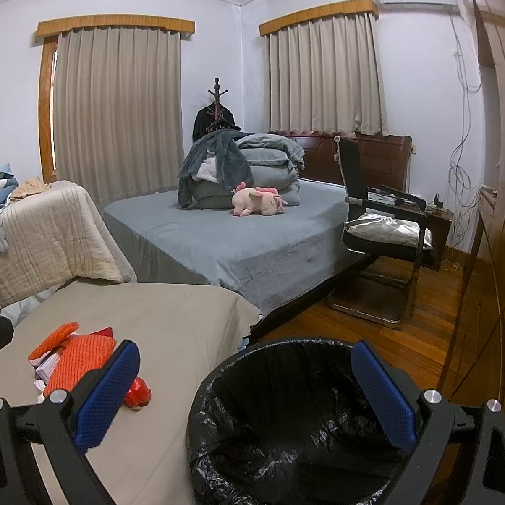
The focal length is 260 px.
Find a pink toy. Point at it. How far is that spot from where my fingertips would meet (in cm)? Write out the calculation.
Where the fingertips would meet: pixel (248, 343), depth ≈ 12.9 cm
Pink toy: pixel (266, 202), depth ≈ 139.1 cm
Forward = object depth - fingertip depth = 139.1 - 12.9 = 126.2 cm
Right of the fingertips ≈ 11.3 cm
Down from the fingertips ≈ -42.5 cm
Total distance = sqrt(forward^2 + right^2 + down^2) = sqrt(126.2^2 + 11.3^2 + (-42.5)^2) = 133.6 cm
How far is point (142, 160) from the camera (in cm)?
243.3
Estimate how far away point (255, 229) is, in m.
1.181
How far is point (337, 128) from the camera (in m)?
2.198
